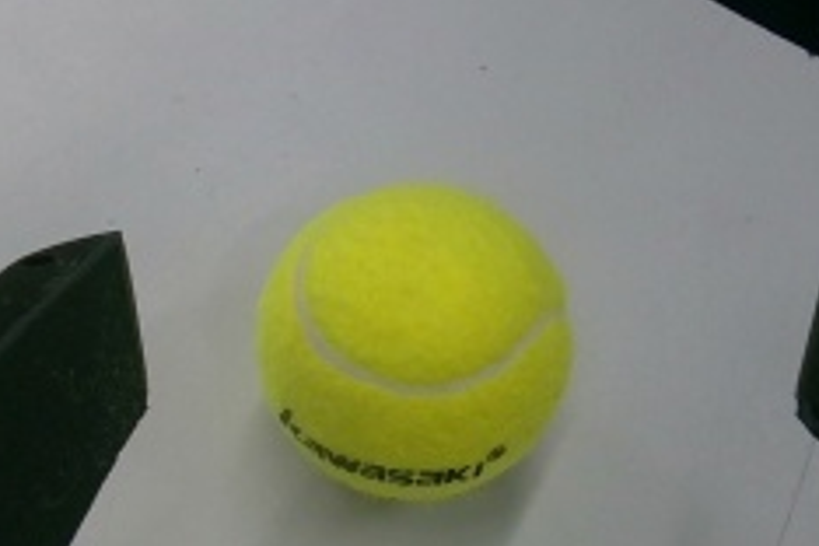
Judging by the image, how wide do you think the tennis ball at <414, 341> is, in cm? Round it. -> 6 centimetres.
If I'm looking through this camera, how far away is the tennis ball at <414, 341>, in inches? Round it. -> 5 inches.
